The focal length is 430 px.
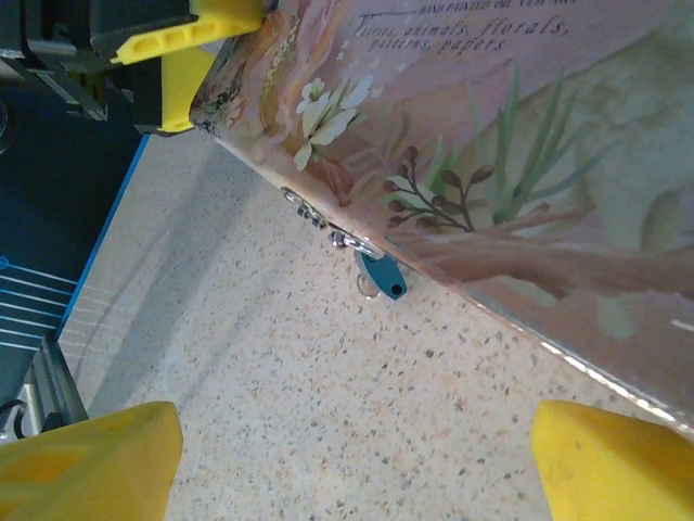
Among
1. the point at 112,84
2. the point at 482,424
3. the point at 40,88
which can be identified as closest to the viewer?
the point at 482,424

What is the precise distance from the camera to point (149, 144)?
1.922 feet

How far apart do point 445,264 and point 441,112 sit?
3.5 centimetres

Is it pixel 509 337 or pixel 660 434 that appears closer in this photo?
pixel 660 434

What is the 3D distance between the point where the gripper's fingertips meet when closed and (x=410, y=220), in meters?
0.04

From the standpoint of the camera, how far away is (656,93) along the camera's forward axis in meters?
0.06

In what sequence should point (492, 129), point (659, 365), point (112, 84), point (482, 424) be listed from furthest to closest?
point (112, 84) > point (482, 424) > point (492, 129) > point (659, 365)

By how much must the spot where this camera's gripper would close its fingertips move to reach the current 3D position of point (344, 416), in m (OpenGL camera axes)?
(-0.003, -0.034, -0.100)

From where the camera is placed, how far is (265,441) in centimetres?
22.4

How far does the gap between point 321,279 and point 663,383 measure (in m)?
0.19

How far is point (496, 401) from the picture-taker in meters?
0.15

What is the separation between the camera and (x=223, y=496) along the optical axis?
0.763 ft

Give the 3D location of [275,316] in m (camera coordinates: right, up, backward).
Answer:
(-0.043, -0.031, -0.254)

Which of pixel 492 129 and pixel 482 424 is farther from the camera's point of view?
pixel 482 424

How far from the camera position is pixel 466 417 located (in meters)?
0.15

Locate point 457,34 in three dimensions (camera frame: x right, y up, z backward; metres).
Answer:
(0.025, 0.053, -0.097)

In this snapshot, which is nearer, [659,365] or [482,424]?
[659,365]

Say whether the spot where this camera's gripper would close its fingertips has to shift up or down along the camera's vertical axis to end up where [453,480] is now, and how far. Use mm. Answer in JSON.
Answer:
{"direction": "down", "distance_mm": 42}

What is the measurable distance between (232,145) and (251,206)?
6.25 inches

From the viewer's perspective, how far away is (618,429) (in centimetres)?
7.5

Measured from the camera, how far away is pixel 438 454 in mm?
157

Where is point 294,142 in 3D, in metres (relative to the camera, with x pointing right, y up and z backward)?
(-0.017, 0.038, -0.133)

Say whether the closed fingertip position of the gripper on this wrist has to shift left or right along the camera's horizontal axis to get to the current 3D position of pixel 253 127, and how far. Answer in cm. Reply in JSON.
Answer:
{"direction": "left", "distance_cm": 3.7}

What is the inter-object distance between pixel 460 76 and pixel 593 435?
7.5 centimetres

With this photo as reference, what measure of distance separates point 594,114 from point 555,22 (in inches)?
0.94

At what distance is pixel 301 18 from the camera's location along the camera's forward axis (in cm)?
15.9

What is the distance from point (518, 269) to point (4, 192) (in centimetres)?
71.7
